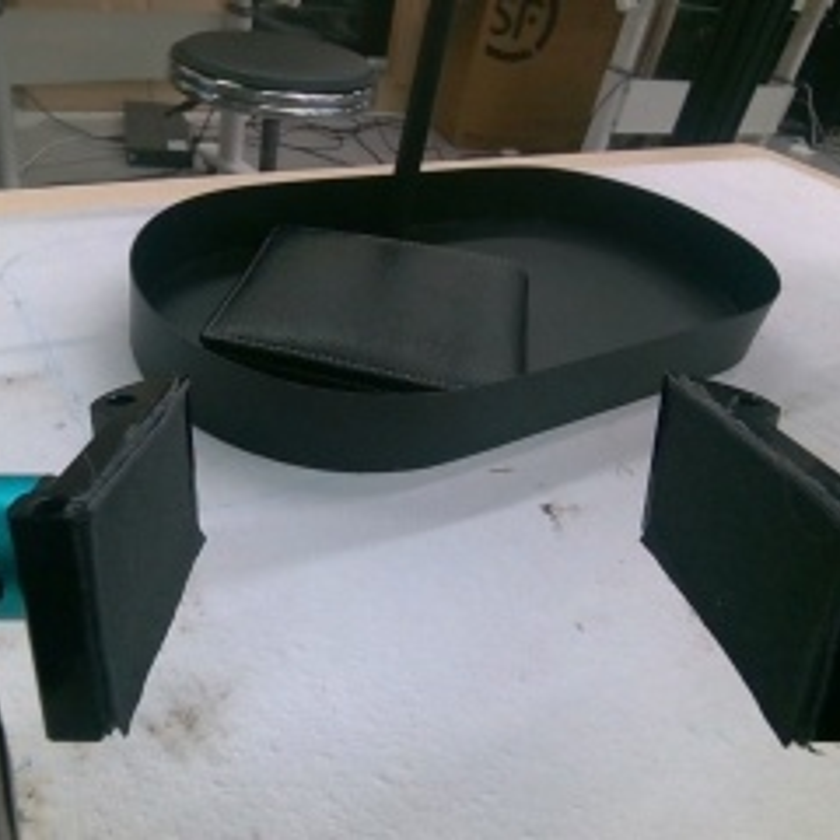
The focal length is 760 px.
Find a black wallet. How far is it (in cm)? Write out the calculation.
Pixel: (358, 313)
Edge pixels: (230, 294), (521, 335)
Apparent span = √((521 − 230)² + (335 − 294)²) = 294 px
Physical span ≈ 11.1 cm
Depth = focal length × physical span ÷ apparent span = 760 × 11.1 ÷ 294 = 28.7 cm
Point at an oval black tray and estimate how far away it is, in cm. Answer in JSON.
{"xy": [652, 288], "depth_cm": 38.2}
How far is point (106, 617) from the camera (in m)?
0.074
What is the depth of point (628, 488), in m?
0.253
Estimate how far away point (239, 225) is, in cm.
32.7
